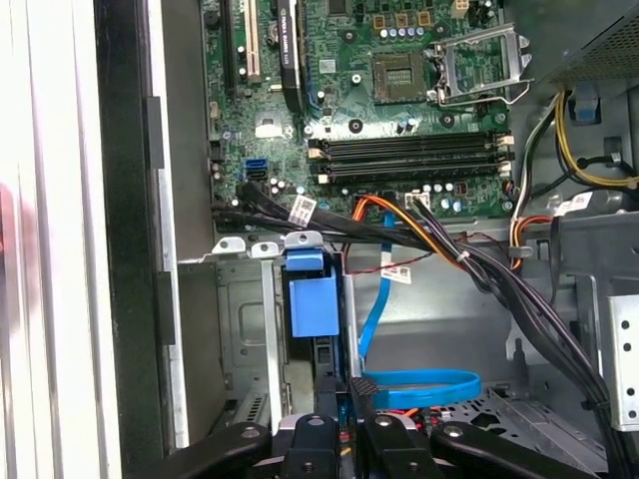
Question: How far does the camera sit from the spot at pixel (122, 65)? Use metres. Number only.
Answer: 0.166

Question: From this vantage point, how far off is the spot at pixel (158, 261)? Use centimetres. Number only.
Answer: 16.9

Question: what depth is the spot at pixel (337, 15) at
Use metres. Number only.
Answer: 0.324

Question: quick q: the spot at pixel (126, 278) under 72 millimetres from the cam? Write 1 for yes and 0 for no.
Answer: 0

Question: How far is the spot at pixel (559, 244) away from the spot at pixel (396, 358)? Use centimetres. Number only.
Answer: 15.6

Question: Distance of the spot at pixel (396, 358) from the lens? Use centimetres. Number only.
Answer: 33.6

